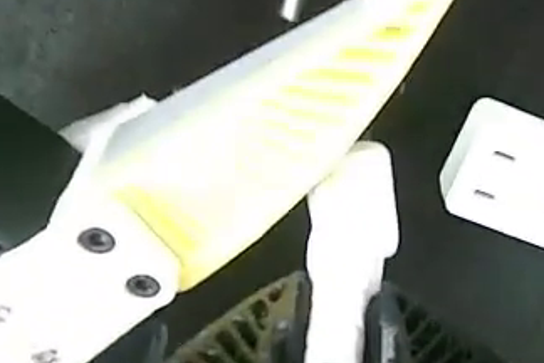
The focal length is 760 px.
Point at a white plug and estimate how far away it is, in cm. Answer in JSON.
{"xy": [355, 210], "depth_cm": 12.9}
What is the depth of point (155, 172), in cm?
13.2
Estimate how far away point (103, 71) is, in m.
0.214
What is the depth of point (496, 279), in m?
0.232
